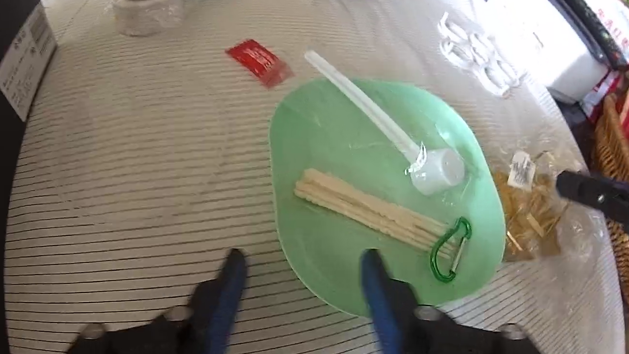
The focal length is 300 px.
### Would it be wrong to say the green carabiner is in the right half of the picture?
no

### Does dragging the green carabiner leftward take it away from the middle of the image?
no

